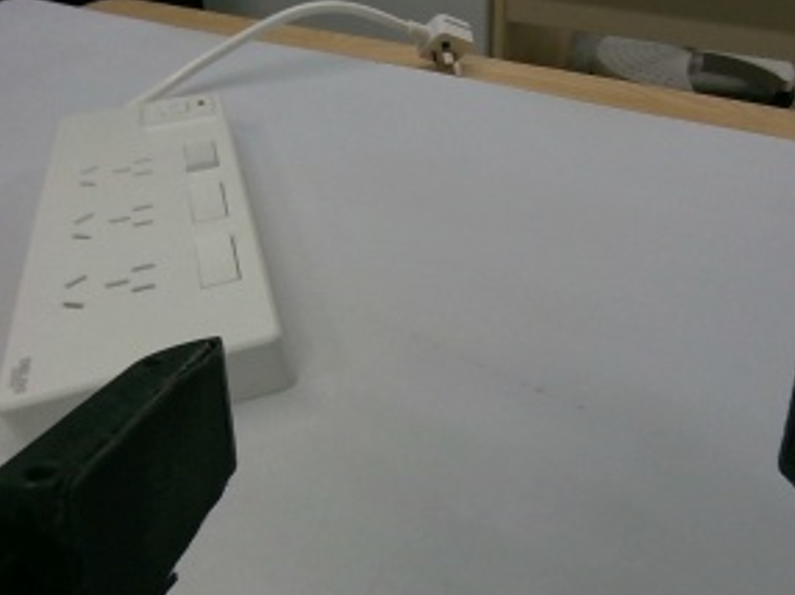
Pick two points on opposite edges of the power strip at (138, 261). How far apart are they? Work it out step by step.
True size ≈ 8.4 cm
Edge pixels: (21, 284), (256, 239)
Size in pixels = √((256 − 21)² + (284 − 239)²) = 239 px
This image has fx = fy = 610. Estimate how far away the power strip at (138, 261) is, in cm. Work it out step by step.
Depth = focal length × true size / size in pixels = 610 × 8.4 / 239 = 21.4 cm
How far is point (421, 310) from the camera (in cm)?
23.9
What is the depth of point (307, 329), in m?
0.23
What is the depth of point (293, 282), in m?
0.25
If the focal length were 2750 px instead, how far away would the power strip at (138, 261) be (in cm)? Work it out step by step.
Depth = focal length × true size / size in pixels = 2750 × 8.4 / 239 = 96.7 cm
